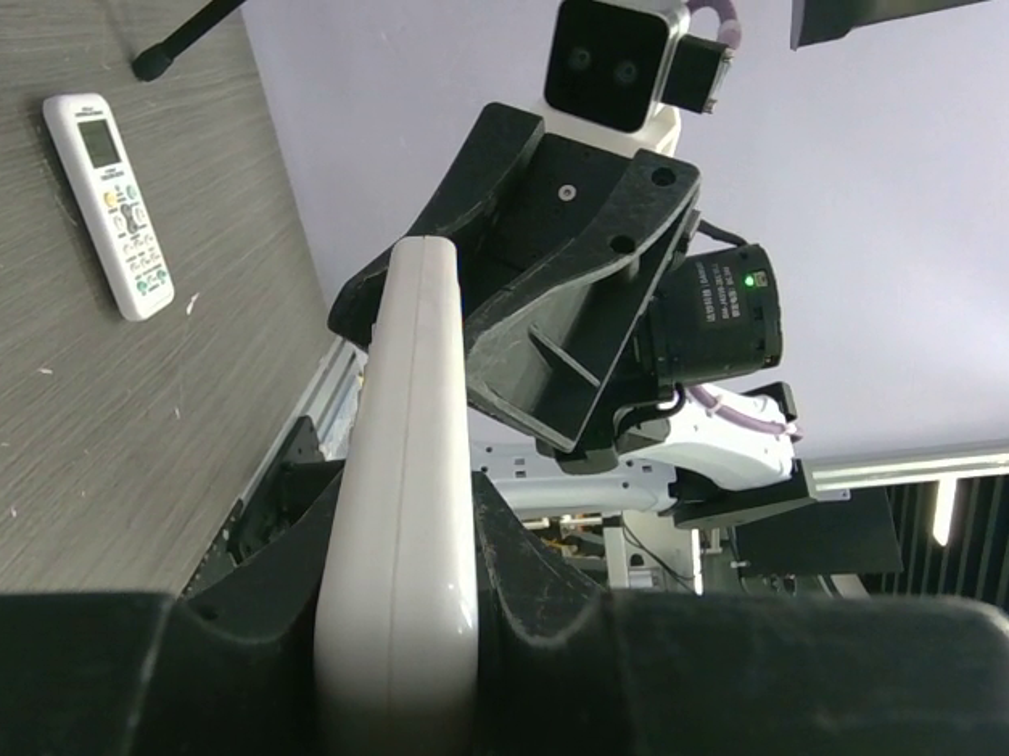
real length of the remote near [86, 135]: 0.13m
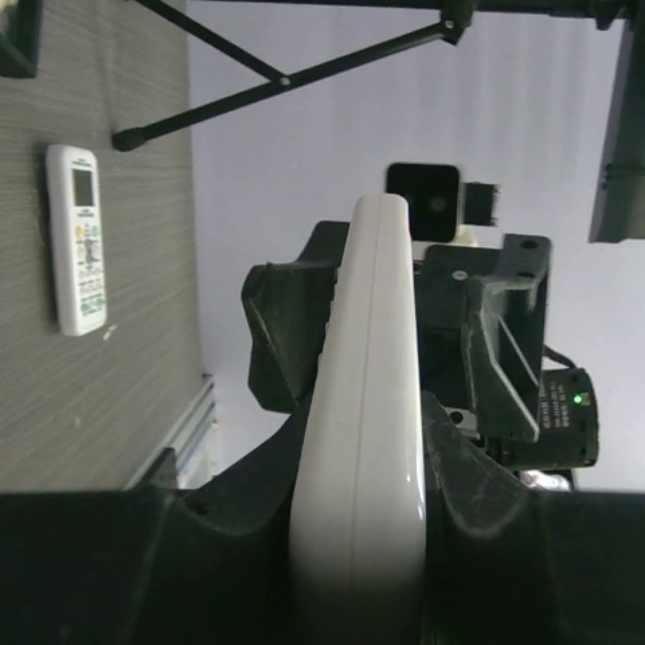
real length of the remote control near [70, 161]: 0.13m
